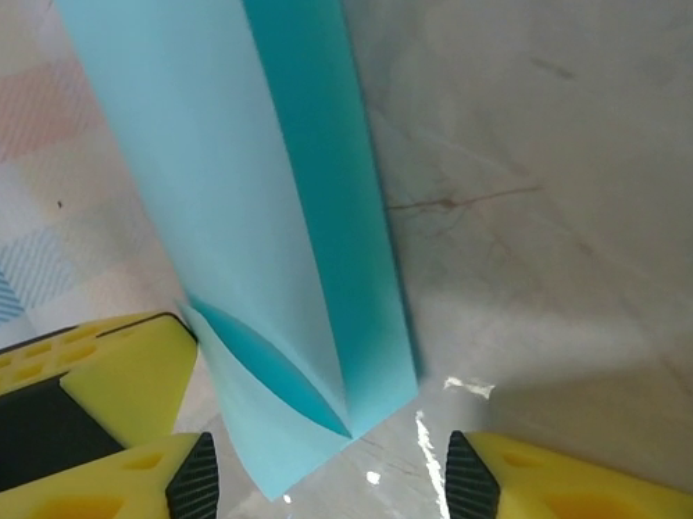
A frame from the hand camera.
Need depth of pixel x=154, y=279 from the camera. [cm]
Roughly 18.7 cm.

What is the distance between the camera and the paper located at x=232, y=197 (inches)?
Roughly 3.9 in.

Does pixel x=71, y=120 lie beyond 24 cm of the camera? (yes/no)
No.

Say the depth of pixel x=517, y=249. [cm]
Roughly 7.0 cm.

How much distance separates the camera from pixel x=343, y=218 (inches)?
Roughly 3.2 in.

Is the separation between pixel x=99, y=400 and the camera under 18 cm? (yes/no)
Yes.

